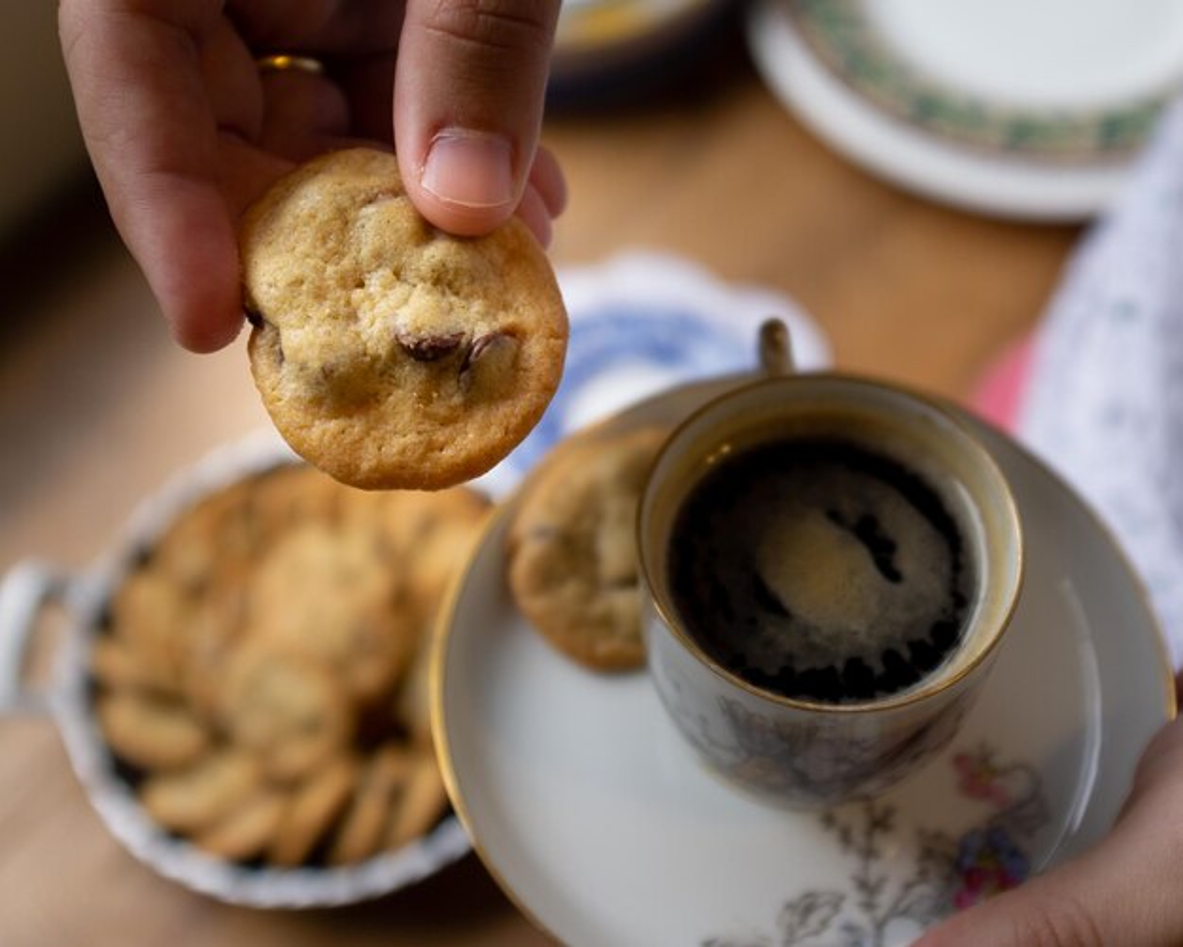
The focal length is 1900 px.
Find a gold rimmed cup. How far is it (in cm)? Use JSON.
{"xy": [811, 723], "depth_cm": 29.0}
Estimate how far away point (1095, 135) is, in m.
0.466
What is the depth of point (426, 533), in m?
0.403
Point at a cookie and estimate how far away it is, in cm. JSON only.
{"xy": [395, 327], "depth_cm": 28.1}
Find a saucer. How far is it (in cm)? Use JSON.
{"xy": [768, 864], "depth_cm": 32.1}
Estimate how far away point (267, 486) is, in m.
0.412
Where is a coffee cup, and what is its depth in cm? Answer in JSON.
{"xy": [822, 583], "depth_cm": 31.6}
